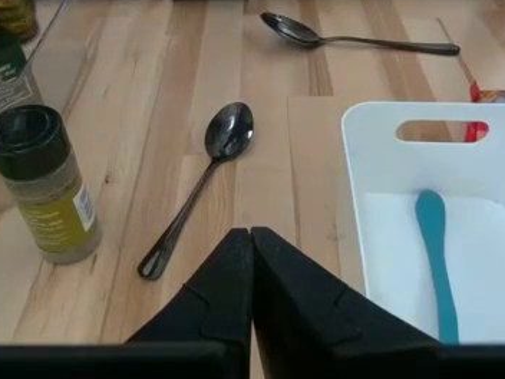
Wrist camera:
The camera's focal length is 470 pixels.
### To move the dark-lidded spice jar at 26,139 onto the spot where the spoon at 230,131 is, which way and how far in camera left/right, up/down and forward/back? (in metres)
0.116 m right, 0.013 m up, 0.126 m forward

### Is the dark-lidded spice jar thinner than 0.06 m in width?
Yes

